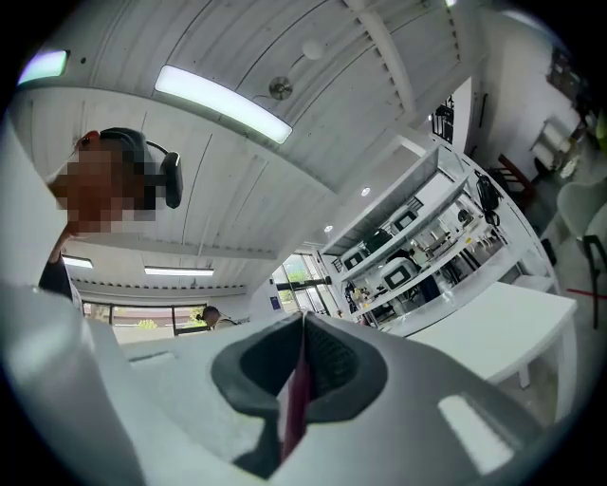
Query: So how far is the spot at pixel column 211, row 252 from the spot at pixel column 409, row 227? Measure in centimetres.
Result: Approximately 307.0 centimetres.
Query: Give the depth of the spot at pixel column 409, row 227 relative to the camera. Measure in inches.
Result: It's roughly 46.7 inches from the lens.
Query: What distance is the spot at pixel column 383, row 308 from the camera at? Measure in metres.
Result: That's 2.272 metres.
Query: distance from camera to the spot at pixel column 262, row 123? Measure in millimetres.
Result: Its depth is about 1028 millimetres.
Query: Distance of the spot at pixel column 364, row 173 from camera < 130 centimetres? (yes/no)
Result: no
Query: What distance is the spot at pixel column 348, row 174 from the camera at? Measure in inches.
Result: 91.4 inches or so.
